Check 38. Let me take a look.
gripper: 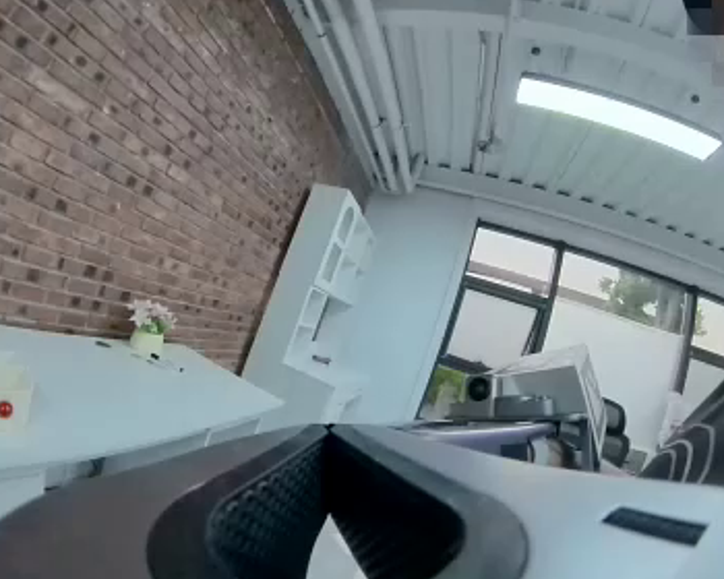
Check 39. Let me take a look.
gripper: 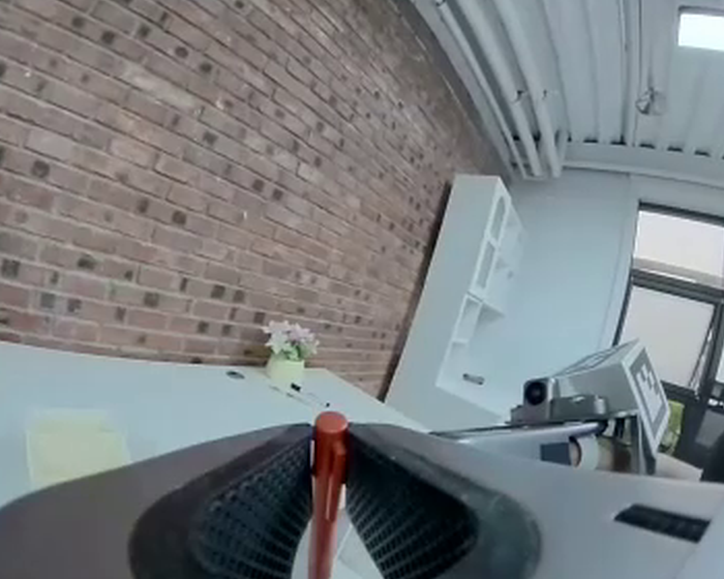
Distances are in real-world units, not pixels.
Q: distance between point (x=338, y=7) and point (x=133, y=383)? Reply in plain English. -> Looks like 1.40 metres.
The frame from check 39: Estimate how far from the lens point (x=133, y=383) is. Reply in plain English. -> The depth is 0.60 metres.
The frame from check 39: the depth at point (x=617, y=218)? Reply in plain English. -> About 2.19 metres from the camera.
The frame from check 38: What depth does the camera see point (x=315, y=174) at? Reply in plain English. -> Somewhere near 2.09 metres.
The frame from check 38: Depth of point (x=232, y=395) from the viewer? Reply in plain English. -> The camera is 1.02 metres from point (x=232, y=395).
